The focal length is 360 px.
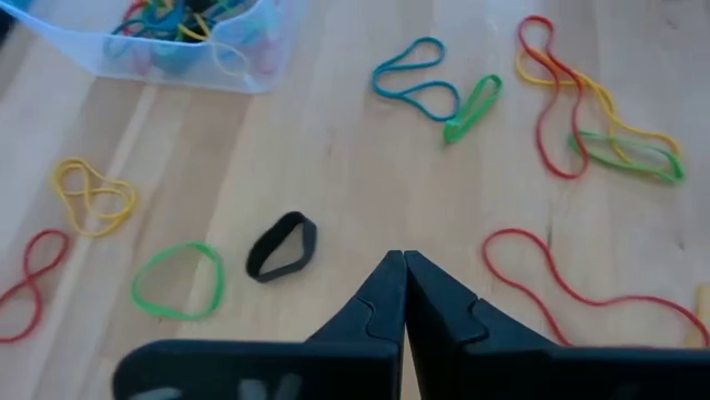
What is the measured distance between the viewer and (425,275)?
0.281 ft

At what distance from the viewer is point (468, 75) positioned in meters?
0.295

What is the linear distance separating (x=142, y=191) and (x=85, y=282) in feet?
0.238

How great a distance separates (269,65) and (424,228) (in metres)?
0.181

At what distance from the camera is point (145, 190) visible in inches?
10.57

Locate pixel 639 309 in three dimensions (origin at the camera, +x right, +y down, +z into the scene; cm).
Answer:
(18.1, 6.7, 22.8)

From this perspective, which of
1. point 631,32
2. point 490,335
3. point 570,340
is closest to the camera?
point 490,335

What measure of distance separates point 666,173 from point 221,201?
32.5 centimetres

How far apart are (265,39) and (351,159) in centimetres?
10.6

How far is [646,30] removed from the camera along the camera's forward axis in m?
0.305

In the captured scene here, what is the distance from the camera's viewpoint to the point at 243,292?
0.240 metres

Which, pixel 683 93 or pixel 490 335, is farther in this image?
pixel 683 93

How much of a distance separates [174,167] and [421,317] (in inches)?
10.02

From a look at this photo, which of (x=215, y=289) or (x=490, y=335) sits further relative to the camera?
(x=215, y=289)

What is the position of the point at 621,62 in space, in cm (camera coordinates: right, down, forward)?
(21.9, -11.7, 29.5)

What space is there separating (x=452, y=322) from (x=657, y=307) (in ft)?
0.806

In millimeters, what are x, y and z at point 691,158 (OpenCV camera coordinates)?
(247, -34, 263)

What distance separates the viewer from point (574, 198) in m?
0.256

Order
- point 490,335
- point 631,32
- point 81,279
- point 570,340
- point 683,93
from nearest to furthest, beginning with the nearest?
point 490,335
point 570,340
point 81,279
point 683,93
point 631,32

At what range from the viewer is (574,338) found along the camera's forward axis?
0.224m

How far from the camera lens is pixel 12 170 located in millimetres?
278

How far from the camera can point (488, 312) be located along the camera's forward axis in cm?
6.7

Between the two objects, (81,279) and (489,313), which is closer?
(489,313)
